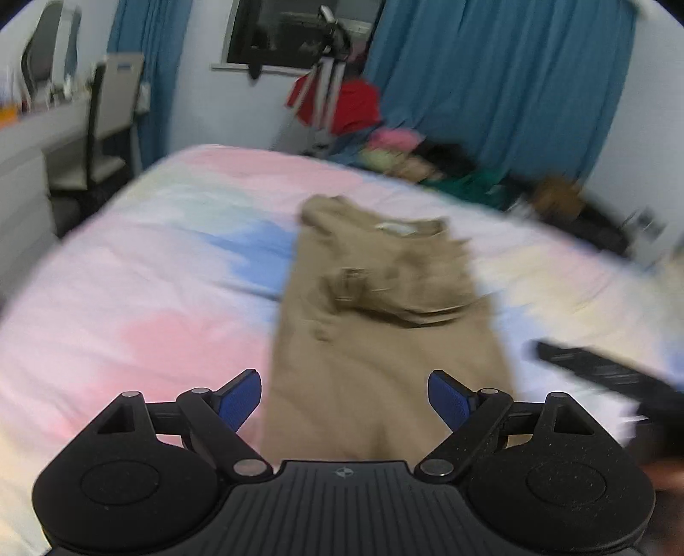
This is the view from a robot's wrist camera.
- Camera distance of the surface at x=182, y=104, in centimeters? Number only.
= 140
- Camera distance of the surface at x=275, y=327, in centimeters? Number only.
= 31
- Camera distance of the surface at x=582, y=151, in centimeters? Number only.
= 154
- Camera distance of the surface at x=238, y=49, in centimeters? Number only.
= 132
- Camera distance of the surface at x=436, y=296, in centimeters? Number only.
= 36
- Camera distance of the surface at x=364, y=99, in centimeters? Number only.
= 120
